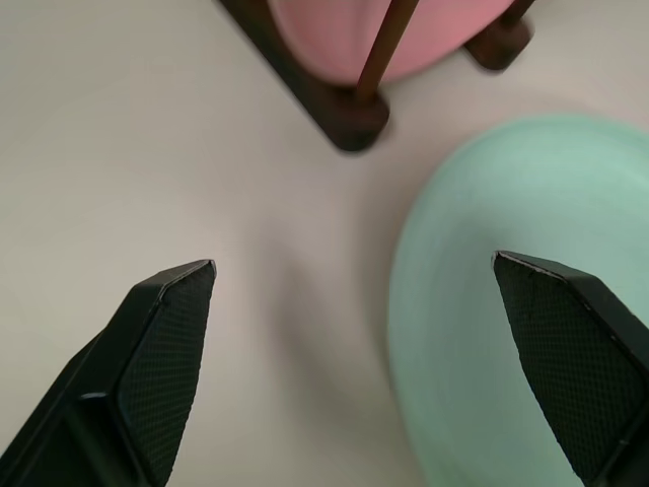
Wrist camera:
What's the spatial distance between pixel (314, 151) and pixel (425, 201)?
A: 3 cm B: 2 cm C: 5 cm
C
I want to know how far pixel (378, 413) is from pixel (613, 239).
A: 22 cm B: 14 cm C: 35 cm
B
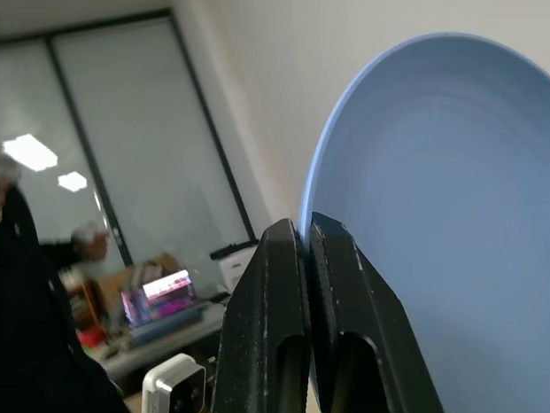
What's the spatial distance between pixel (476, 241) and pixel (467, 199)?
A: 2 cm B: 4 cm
A
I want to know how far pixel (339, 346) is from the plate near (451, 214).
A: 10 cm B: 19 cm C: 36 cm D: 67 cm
A
